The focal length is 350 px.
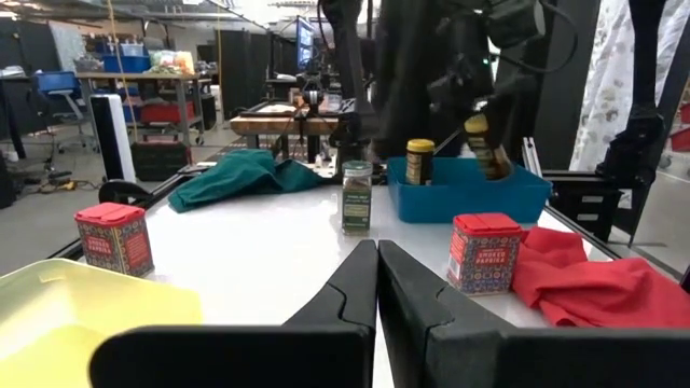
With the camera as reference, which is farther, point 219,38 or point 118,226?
point 219,38

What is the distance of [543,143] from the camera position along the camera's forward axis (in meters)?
3.309

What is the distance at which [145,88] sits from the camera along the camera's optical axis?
4.640m

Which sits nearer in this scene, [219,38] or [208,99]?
[219,38]

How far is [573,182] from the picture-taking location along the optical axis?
2.578 ft

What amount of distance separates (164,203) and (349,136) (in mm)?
388

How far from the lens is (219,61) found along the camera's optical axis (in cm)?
455.9

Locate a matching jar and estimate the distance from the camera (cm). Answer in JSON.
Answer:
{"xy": [419, 162], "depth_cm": 58.8}

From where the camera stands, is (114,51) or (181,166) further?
(114,51)

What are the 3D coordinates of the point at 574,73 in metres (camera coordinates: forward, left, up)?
(3.121, -2.049, 1.115)

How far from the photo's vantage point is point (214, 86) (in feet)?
17.301

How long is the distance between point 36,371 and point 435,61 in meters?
0.786

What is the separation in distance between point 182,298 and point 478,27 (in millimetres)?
536

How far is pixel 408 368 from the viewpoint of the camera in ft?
0.236

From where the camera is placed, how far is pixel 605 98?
2896 mm

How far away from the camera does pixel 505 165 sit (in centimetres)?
59.0

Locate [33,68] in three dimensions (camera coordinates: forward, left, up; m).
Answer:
(3.927, 3.558, 1.463)

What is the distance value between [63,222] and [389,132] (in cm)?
291.1
